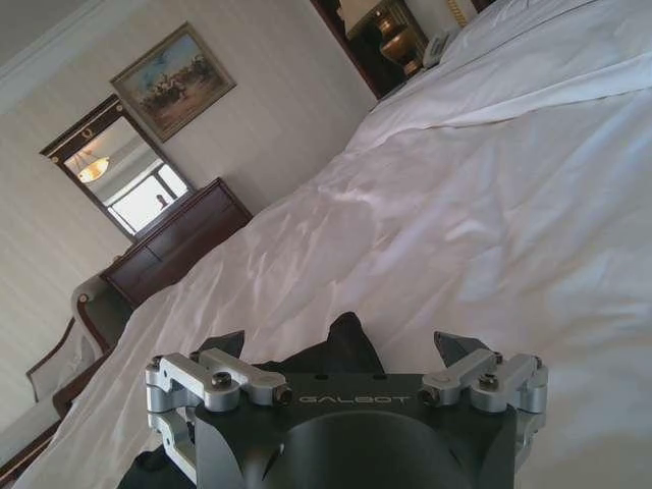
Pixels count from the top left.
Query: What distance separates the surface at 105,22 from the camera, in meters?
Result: 3.109 m.
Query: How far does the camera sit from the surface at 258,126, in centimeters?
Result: 348.6 cm.
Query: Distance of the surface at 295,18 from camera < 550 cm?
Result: Yep.
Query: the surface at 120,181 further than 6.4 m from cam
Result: Nope.
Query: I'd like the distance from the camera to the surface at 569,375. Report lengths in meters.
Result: 0.233 m.
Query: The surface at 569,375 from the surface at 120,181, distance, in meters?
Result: 3.611 m.
